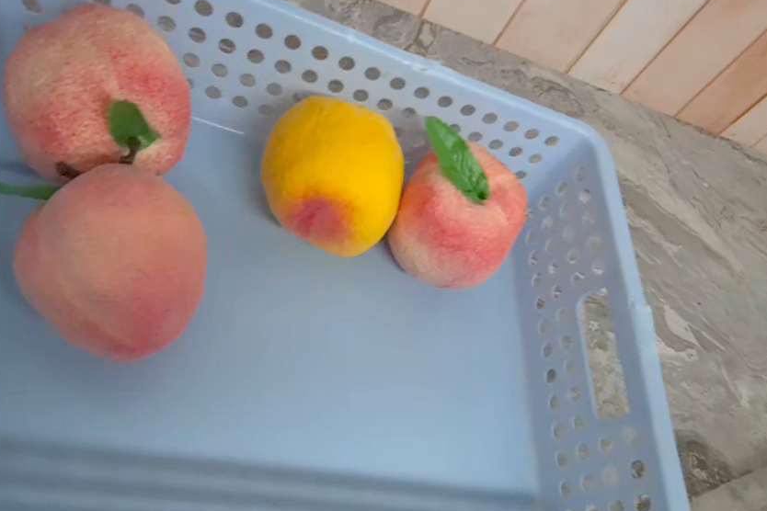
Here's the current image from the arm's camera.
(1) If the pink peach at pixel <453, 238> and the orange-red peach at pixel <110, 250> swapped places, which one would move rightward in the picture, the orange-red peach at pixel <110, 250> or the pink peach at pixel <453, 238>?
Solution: The orange-red peach.
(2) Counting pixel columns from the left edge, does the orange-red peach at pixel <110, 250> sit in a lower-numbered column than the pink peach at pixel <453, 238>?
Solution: Yes.
